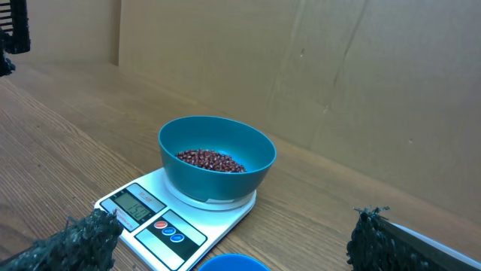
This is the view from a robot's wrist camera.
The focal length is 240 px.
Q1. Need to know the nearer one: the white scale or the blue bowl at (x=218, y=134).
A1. the white scale

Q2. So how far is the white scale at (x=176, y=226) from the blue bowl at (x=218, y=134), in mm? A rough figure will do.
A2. approx. 176 millimetres

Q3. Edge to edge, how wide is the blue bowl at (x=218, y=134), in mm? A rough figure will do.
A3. approx. 152 millimetres

